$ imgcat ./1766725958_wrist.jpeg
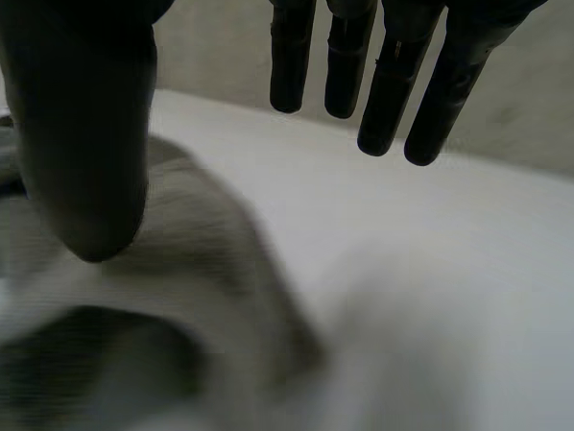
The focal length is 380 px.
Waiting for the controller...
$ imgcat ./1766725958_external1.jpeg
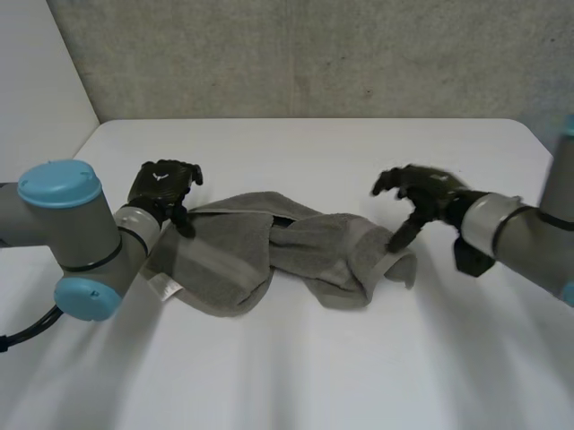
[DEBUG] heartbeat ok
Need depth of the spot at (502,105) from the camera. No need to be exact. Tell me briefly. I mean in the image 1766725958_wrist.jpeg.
Approximately 55 cm.
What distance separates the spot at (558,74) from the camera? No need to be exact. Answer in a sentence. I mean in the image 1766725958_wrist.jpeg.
The depth is 50 cm.
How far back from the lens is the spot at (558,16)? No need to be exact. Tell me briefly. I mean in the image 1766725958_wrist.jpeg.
48 cm or so.
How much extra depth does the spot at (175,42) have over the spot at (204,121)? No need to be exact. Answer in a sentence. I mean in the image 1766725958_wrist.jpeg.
That's about 17 cm.
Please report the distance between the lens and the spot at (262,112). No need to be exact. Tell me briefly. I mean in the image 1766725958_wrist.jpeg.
Maybe 76 cm.
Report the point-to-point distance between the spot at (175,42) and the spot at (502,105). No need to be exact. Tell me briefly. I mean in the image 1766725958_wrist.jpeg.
68 cm
